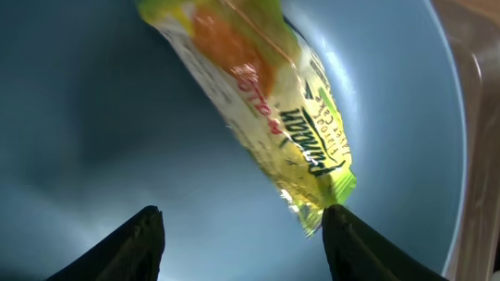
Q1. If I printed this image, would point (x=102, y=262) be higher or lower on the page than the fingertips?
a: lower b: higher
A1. a: lower

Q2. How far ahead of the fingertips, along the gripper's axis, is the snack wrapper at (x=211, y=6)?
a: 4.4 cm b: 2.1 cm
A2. a: 4.4 cm

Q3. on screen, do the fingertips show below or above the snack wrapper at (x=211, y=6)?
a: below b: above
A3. a: below

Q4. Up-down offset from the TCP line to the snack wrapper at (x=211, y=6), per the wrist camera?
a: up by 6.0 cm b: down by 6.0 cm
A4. a: up by 6.0 cm

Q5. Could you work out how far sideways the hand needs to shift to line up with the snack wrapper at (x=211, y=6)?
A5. left by 1.0 cm

